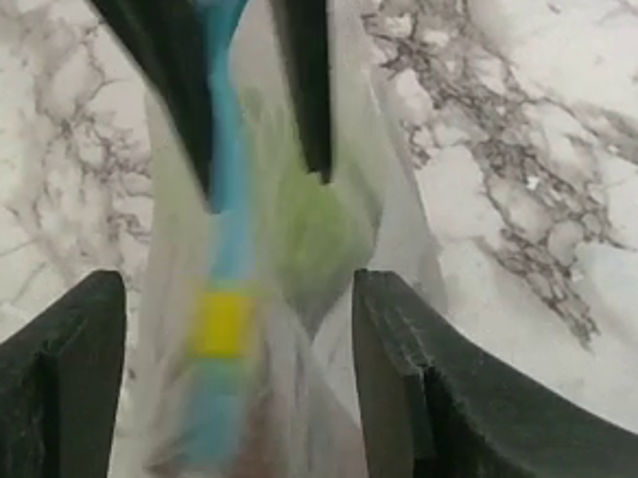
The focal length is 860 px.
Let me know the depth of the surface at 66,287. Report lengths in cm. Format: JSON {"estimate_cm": 42.3}
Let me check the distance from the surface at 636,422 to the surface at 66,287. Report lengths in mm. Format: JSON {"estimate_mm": 268}
